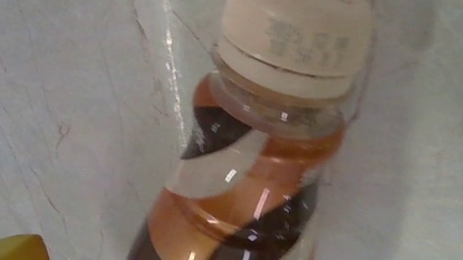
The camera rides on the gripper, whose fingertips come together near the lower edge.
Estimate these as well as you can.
From the fingertips, the distance to the brown-amber bottle at pixel (235, 247) comes to 0.9 cm.
